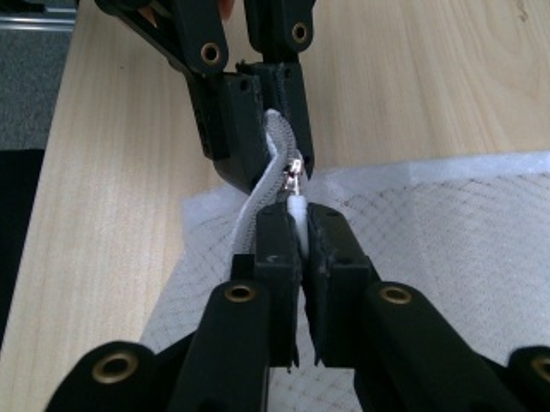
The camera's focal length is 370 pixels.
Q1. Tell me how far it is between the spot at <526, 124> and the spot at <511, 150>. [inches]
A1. 0.8 inches

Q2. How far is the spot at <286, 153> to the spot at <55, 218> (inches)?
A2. 4.8 inches

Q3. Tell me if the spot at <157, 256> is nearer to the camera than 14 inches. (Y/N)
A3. Y

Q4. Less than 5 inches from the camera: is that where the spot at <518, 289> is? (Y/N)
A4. N

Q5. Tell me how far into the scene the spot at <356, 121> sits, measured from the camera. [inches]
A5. 7.7 inches

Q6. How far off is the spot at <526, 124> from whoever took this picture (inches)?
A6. 8.0 inches

